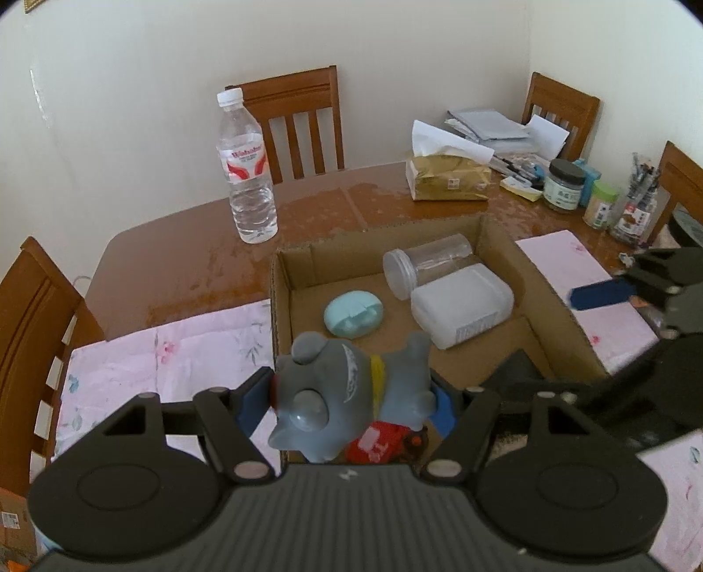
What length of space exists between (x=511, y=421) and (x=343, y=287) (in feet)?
0.962

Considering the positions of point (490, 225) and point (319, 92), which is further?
point (319, 92)

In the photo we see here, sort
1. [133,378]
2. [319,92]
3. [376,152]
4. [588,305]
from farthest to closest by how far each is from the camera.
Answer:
[376,152], [319,92], [133,378], [588,305]

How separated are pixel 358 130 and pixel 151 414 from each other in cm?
128.1

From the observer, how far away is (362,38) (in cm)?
89.7

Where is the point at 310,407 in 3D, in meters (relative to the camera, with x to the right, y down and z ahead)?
(-0.013, 0.040, 0.112)

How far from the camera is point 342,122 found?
44.08 inches

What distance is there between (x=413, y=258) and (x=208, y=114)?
1.031 m

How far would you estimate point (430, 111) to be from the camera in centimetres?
116.7

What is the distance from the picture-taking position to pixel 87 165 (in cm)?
88.3

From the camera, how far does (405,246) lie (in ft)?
1.178

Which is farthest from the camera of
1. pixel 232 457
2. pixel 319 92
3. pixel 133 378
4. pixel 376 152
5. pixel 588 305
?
pixel 376 152

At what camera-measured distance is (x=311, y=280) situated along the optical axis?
36.6 centimetres

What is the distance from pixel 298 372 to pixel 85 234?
58.72 inches

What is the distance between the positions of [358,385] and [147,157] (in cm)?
125.8

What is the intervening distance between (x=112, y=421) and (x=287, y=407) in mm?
66

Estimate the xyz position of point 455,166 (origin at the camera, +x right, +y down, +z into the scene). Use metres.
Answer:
(0.170, -0.204, 0.471)

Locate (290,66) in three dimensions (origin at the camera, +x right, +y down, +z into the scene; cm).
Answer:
(-20.0, -78.9, 91.6)

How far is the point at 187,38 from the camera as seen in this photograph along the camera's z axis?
2.398ft

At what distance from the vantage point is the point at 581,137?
0.915 metres

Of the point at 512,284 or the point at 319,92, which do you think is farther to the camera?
the point at 319,92

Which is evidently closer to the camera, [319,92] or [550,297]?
[550,297]

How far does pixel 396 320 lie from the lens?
12.93 inches
